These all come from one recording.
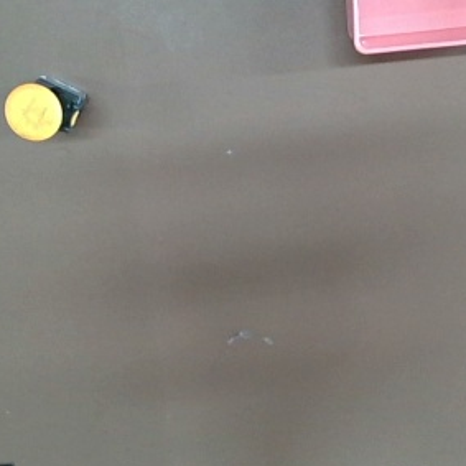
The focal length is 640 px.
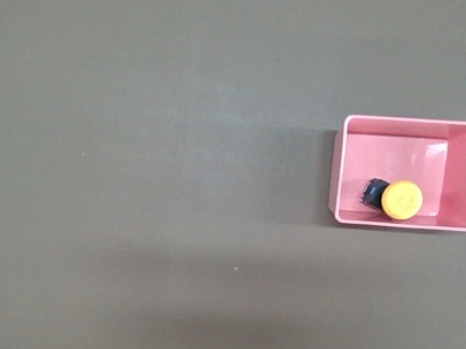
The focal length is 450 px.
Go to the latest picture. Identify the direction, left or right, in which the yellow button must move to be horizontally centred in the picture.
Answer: left
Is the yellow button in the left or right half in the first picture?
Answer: left
